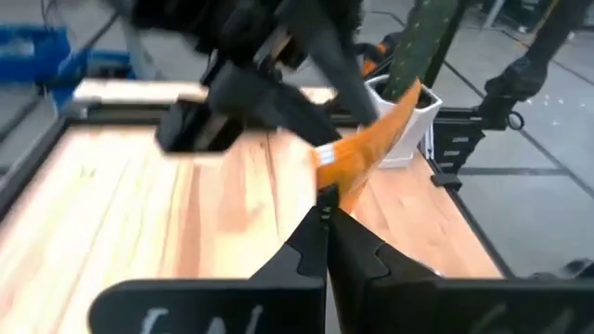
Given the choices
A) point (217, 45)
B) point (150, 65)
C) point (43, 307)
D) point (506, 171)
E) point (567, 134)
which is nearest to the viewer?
point (217, 45)

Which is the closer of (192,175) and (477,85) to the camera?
(192,175)

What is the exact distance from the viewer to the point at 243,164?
1.854 ft

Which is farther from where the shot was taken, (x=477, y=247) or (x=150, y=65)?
(x=150, y=65)

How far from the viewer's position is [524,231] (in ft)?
5.435

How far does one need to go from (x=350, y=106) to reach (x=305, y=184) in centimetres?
40.8

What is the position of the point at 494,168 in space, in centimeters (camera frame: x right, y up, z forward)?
(133.8, 1.0, 204.8)

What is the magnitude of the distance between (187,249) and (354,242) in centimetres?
40.2

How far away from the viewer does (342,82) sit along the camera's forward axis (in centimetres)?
14.1

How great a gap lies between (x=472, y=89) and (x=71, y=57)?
346.4 cm

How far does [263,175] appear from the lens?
550mm

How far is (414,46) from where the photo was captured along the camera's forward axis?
1.562 ft

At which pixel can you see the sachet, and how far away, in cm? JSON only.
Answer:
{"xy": [339, 172], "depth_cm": 10.9}

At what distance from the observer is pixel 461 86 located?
2.959 meters

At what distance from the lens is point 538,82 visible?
675mm

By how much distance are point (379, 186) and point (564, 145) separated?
2.691 metres

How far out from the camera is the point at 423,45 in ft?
1.550

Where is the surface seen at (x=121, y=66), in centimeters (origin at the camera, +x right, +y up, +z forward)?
(-129.3, 75.1, 216.0)
